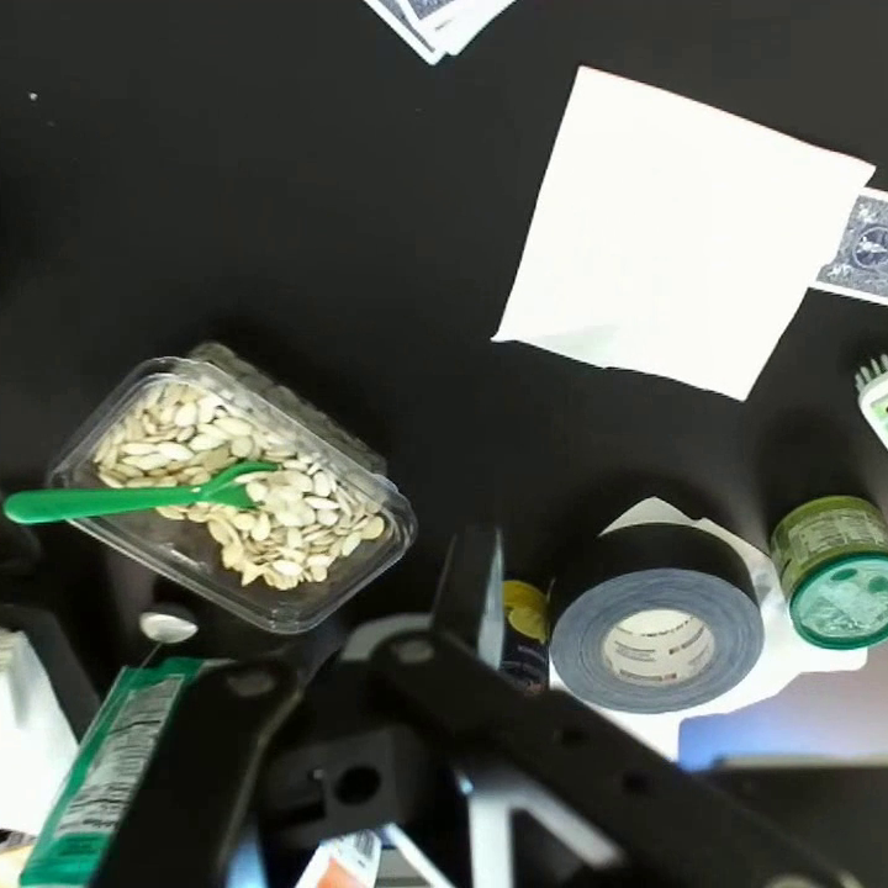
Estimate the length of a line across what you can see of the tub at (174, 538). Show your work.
Real span ≈ 18.0 cm
Edge pixels: (100, 404), (367, 582)
Span in the image = sqrt((367 - 100)^2 + (582 - 404)^2) = 321 px
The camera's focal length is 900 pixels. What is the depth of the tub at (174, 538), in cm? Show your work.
Depth = focal length * real span / span in the image = 900 * 18.0 / 321 = 50.5 cm
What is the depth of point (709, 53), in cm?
44.3
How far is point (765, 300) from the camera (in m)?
0.525
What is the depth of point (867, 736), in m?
0.788
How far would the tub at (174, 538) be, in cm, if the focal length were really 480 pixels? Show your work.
Depth = focal length * real span / span in the image = 480 * 18.0 / 321 = 26.9 cm
